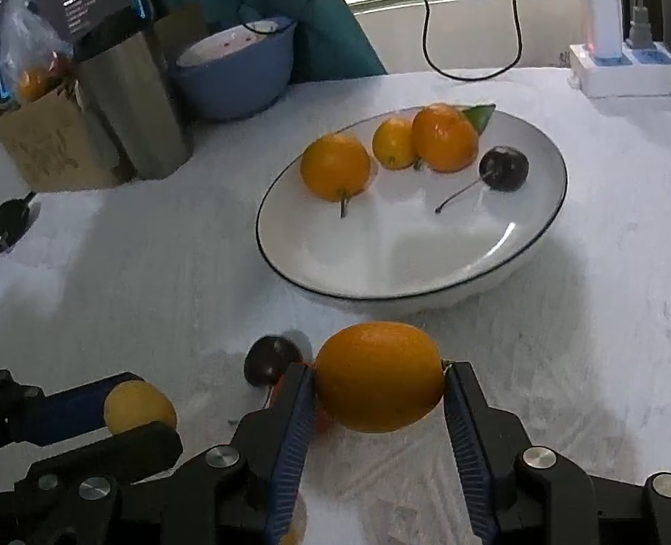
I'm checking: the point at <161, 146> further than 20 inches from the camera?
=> No
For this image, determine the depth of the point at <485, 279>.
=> Estimated at 6.9 inches.
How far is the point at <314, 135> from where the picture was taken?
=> Roughly 14.9 inches from the viewpoint.
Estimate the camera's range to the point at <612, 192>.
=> The camera is 8.5 inches from the point at <612, 192>.
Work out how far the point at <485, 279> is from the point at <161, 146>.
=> That's roughly 13.7 inches.
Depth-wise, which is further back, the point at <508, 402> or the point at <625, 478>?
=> The point at <508, 402> is the more distant one.
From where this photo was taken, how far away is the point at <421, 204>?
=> Estimated at 10.1 inches.
